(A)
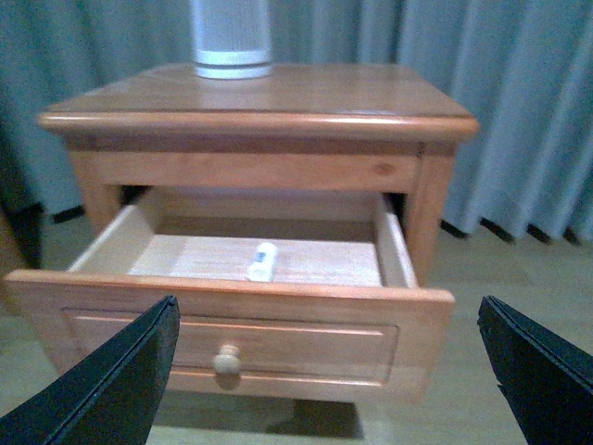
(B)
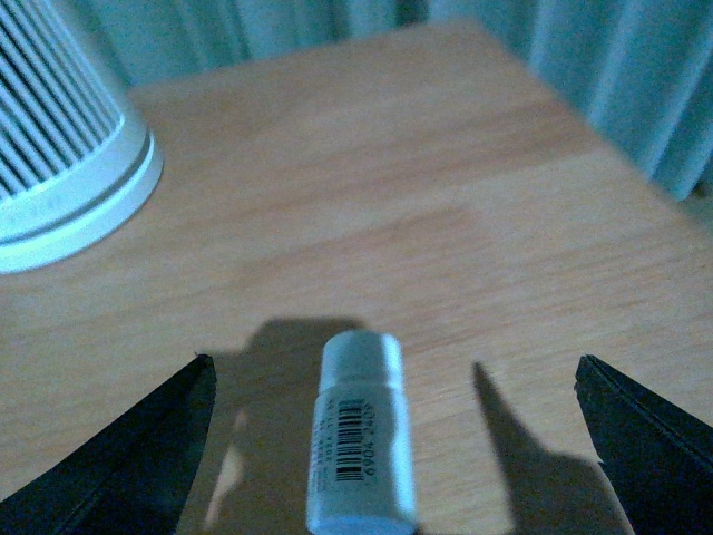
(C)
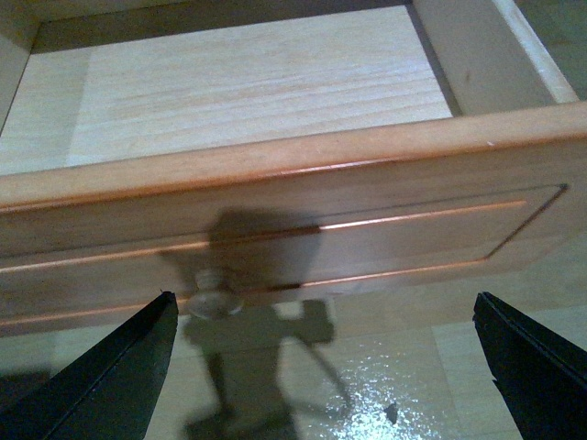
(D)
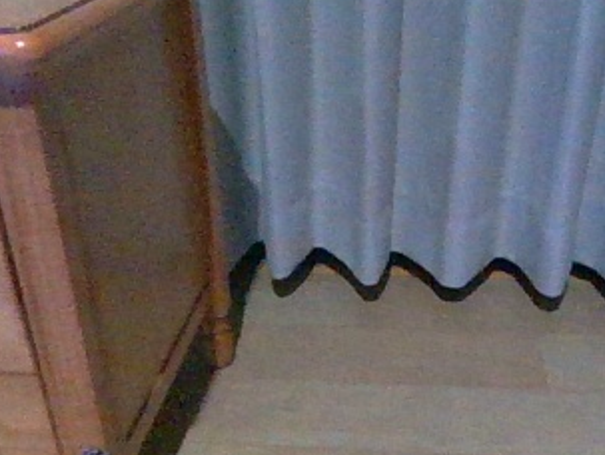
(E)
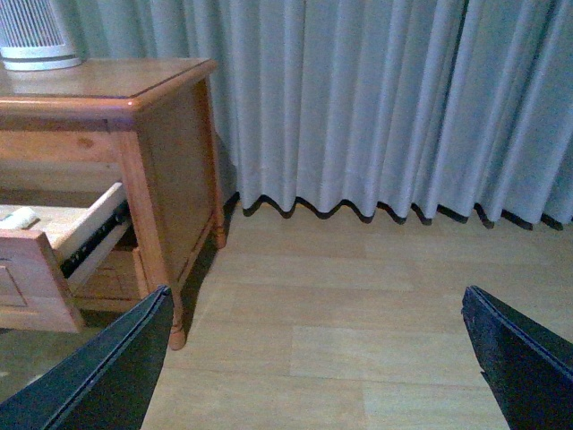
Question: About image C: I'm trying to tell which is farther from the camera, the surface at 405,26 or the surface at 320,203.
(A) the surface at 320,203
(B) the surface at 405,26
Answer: (B)

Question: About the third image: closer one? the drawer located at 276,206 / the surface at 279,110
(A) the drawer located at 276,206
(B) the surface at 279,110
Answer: (A)

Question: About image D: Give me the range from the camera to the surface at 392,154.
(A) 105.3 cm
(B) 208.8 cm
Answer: (A)

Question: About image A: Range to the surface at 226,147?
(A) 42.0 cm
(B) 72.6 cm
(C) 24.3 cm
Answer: (A)

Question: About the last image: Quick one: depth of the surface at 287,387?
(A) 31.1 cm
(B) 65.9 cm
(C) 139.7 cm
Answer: (B)

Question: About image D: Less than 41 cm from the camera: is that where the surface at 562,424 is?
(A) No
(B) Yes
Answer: (A)

